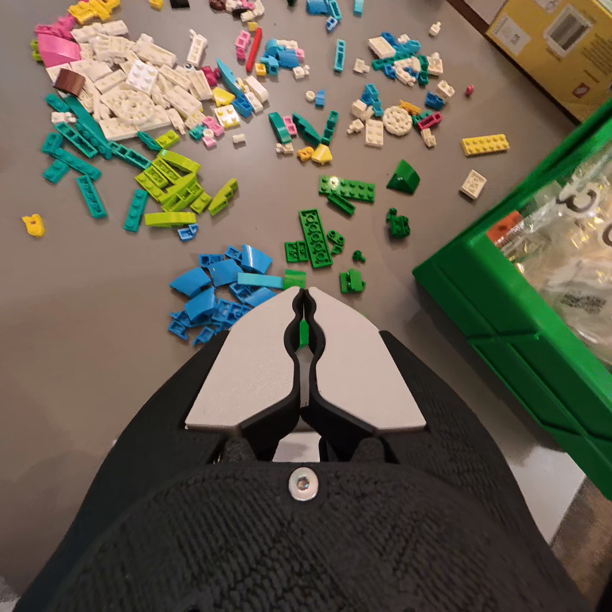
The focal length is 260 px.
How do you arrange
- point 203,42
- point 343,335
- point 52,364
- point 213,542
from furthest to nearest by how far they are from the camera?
point 203,42 > point 52,364 > point 343,335 > point 213,542

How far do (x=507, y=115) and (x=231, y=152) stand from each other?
0.924 ft

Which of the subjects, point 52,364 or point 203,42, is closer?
point 52,364

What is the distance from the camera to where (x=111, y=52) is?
7.75 inches

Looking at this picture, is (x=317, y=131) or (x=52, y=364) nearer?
(x=52, y=364)

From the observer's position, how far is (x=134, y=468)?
5.6 cm

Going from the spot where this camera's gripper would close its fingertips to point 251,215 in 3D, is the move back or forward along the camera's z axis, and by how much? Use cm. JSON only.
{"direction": "forward", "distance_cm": 5.7}

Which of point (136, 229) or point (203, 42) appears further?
point (203, 42)

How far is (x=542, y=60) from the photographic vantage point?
26.3cm

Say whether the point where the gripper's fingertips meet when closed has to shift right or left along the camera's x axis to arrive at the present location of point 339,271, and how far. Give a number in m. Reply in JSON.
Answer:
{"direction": "right", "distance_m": 0.027}

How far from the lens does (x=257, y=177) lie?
20.8cm

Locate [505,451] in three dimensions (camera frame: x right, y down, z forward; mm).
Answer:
(152, 112, 196)

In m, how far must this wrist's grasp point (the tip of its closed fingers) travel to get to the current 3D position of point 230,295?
0.069

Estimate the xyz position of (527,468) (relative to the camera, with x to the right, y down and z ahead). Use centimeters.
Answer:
(17.0, 12.4, 19.6)

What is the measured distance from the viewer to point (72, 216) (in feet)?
0.592

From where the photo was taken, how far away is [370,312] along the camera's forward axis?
201 millimetres

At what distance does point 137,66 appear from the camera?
0.646 feet

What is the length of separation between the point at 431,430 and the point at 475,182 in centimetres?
25.7

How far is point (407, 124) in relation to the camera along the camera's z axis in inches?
9.33

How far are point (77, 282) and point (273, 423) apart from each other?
18.5cm

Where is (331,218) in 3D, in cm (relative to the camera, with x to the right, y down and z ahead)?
(2.1, -7.2, 21.2)

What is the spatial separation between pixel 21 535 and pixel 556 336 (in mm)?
309

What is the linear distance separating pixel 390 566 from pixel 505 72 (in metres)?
0.422

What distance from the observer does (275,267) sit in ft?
0.644

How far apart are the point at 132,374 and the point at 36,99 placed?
0.219 meters

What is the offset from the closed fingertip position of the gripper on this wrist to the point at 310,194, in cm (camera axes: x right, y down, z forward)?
(0.4, -8.4, 6.8)

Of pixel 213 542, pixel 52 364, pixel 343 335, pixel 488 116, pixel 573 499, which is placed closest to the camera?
pixel 213 542
